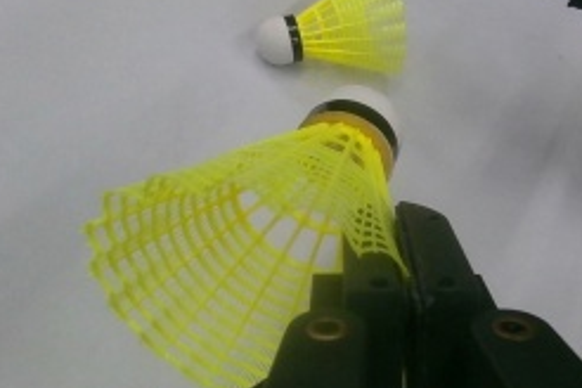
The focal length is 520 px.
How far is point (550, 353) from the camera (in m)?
0.065
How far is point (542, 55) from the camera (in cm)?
40.4
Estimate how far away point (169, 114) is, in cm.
26.7
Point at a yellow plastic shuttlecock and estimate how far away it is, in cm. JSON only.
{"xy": [348, 31], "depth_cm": 29.2}
